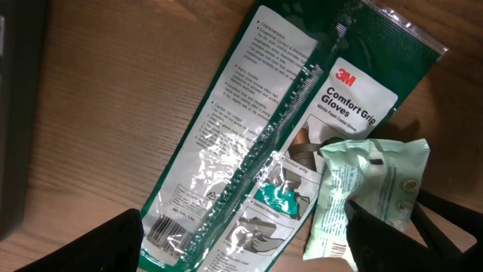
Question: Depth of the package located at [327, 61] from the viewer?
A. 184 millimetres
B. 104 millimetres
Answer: A

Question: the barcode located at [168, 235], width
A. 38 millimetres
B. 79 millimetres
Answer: A

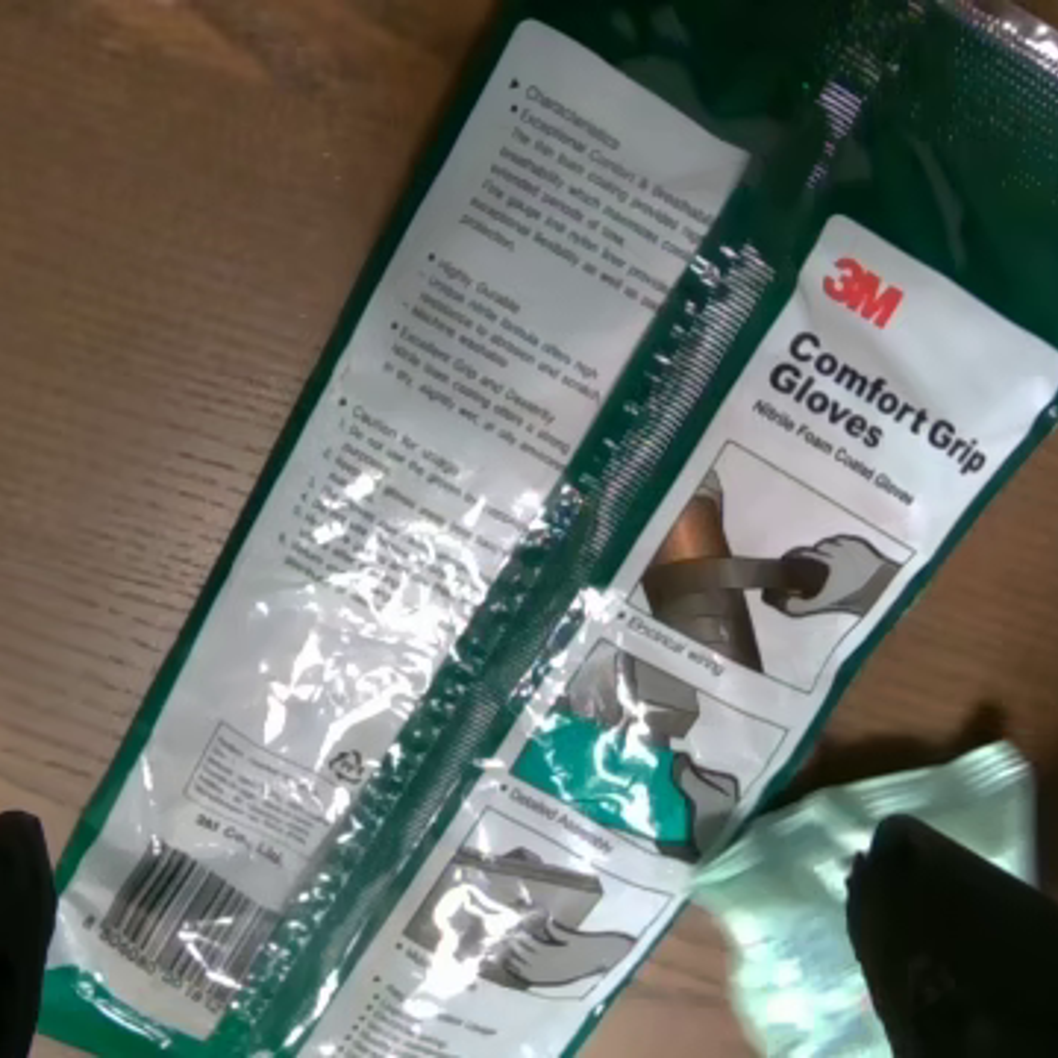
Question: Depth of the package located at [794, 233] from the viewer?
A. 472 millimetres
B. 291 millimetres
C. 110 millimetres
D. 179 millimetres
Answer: D

